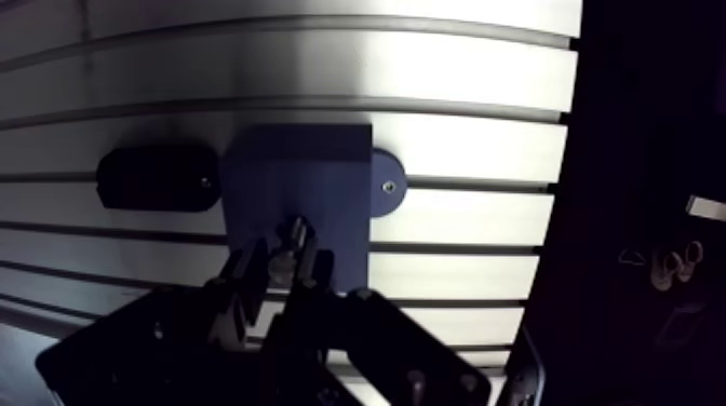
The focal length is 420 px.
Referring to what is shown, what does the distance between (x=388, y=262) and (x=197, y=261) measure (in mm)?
146

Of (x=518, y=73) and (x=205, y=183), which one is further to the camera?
(x=205, y=183)

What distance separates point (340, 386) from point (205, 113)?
21.3cm

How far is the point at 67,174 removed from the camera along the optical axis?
28.0cm

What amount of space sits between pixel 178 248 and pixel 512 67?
26.9 centimetres

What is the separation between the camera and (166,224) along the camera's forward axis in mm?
289

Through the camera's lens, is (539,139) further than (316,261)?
Yes

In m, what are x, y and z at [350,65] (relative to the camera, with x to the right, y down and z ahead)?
(-0.005, -0.088, 0.234)

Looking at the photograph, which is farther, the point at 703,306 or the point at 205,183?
the point at 703,306

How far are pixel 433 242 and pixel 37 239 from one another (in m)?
0.358

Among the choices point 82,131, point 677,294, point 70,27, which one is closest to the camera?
point 70,27

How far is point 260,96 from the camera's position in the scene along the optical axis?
0.249m

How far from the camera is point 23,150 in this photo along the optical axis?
0.263 meters

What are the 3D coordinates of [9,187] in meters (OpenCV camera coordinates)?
(-0.322, -0.025, 0.280)

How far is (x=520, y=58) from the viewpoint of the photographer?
0.226m

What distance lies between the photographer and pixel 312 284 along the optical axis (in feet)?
0.437

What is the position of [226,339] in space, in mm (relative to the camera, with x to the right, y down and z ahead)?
(-40, 38, 117)

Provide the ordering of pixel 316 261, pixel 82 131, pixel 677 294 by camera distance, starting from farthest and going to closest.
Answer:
pixel 677 294 > pixel 82 131 > pixel 316 261

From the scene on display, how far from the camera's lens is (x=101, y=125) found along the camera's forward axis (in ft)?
0.833

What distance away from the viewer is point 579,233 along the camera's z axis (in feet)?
4.522

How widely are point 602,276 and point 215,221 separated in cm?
163.0

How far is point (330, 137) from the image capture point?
0.222m

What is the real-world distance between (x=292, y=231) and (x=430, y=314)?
6.59 inches
